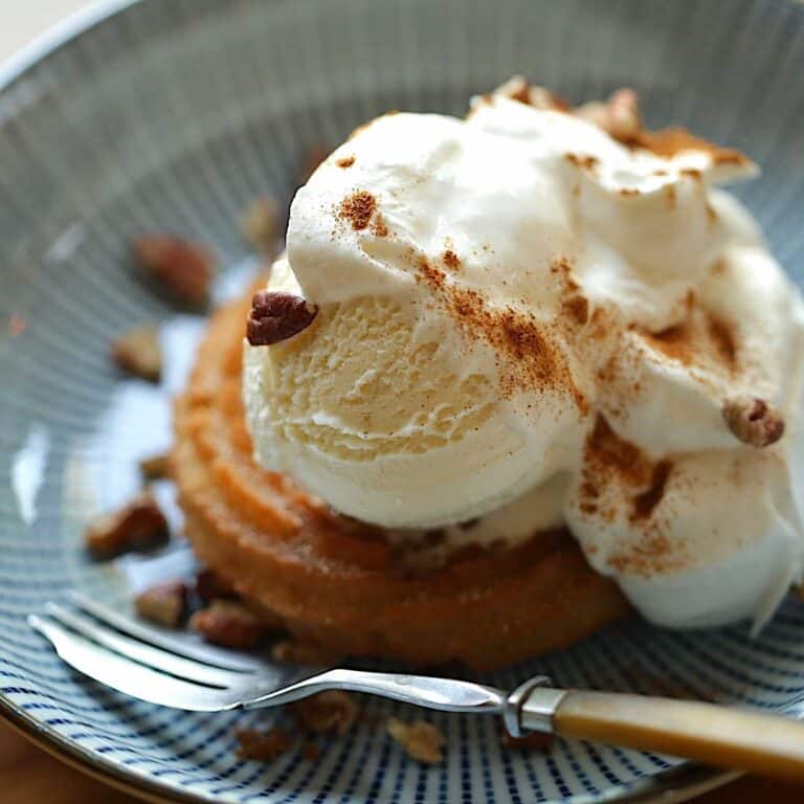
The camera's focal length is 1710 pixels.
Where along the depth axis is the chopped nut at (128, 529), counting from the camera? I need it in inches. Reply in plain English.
Around 11.3 inches.
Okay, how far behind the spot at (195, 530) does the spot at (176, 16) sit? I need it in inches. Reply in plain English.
Around 2.1 inches, I think.
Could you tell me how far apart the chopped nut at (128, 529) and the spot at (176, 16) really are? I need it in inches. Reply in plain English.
approx 4.3 inches
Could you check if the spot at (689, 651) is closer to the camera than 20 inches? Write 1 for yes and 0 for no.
1
